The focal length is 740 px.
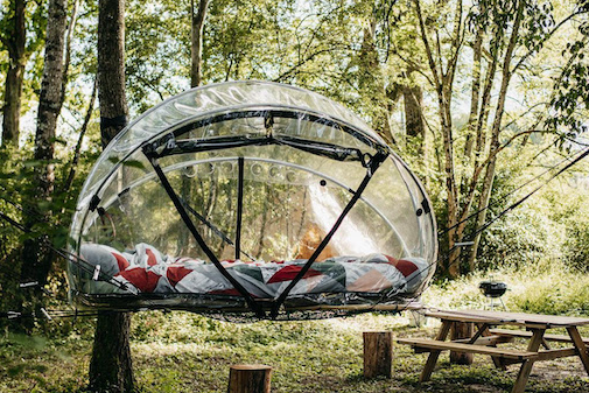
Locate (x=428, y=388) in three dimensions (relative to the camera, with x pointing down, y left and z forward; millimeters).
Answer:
(1809, -1261, 6956)

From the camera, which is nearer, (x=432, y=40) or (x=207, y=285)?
(x=207, y=285)

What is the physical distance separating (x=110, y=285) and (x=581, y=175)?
46.9 ft

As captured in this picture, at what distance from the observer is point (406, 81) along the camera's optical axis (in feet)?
43.3

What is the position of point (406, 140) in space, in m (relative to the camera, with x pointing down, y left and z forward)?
(-1.09, -2.19, 14.52)

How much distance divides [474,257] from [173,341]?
6.87 m

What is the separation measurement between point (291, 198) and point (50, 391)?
2.54 m

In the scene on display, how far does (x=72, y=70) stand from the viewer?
1551 cm

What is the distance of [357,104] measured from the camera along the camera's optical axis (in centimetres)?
1196

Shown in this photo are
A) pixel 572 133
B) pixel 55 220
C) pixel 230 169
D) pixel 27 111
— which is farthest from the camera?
pixel 27 111

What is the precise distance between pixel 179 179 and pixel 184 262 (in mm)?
1217

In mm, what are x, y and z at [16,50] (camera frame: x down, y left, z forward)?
(-2762, 5260, 14126)

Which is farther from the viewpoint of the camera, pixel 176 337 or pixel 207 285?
pixel 176 337

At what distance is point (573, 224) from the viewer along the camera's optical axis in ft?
50.4

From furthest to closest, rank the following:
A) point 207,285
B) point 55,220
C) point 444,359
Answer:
point 444,359 → point 207,285 → point 55,220

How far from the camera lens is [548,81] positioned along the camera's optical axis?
13723 millimetres

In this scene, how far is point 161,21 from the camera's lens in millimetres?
13350

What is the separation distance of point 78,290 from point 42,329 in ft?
12.9

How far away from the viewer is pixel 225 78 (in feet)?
40.5

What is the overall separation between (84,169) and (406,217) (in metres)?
6.25

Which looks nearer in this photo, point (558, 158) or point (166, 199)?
point (166, 199)

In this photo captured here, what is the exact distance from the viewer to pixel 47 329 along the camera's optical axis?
8292 millimetres

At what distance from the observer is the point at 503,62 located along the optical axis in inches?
524
